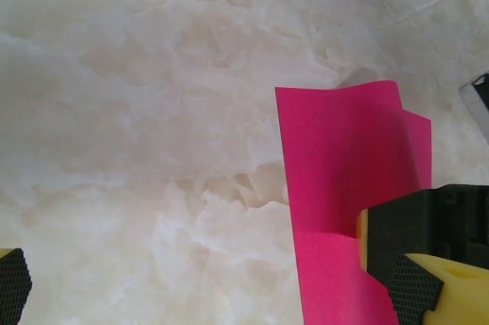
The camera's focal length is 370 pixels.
1. In image terms, is the paper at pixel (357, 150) left of the end effector?
No.
2. Along the direction of approach, how far does the paper lie ahead of the tips? No need to be exact. Spell it out.
Seventeen centimetres.
